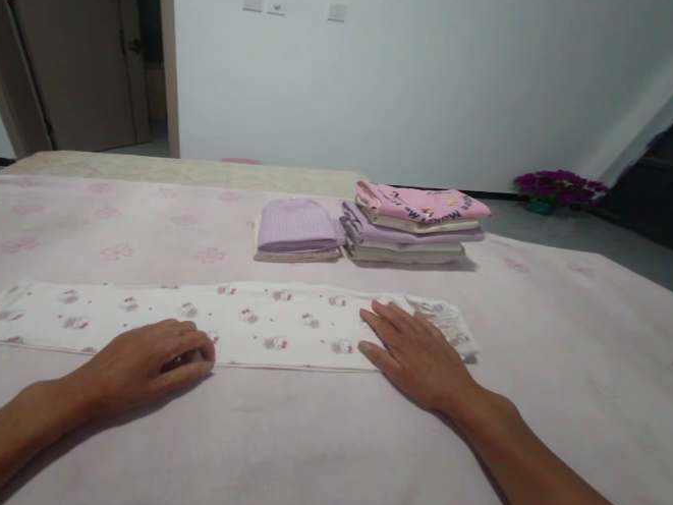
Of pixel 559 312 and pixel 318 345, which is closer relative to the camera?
pixel 318 345

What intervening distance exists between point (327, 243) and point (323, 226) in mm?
42

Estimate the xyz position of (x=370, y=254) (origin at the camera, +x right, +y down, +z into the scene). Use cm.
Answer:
(5.6, 0.2, 58.0)

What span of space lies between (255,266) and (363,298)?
186 millimetres

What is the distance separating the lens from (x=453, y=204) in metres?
0.550

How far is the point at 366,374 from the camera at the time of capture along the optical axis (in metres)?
0.405

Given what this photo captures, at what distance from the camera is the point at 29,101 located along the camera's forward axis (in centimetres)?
135.8

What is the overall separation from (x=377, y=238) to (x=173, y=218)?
40.2 cm

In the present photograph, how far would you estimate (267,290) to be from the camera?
1.527 feet

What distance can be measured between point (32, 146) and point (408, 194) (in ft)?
7.379

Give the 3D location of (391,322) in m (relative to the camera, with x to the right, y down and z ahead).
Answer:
(0.068, 0.117, 0.457)

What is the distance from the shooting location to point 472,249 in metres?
0.743

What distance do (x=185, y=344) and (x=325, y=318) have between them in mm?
188

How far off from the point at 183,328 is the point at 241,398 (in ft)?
0.354

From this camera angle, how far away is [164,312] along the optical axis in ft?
1.330

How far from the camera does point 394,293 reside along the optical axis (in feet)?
1.730

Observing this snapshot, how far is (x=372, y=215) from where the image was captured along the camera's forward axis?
52.7 cm

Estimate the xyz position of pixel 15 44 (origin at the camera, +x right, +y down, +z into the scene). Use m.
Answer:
(-1.556, -1.327, 1.138)

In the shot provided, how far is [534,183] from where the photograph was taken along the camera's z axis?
2.320m
